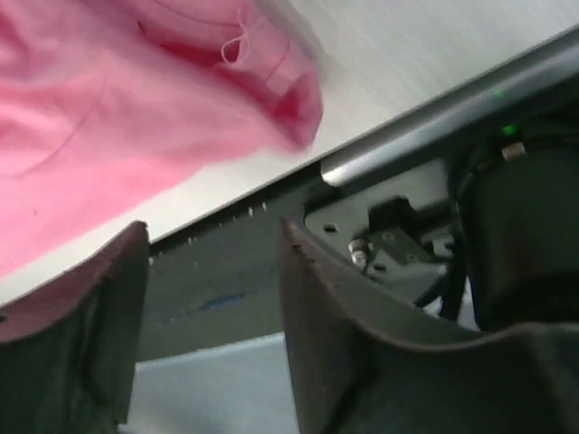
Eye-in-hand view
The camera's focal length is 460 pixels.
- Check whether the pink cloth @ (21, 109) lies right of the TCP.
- no
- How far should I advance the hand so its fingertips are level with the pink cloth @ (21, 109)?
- around 7.9cm
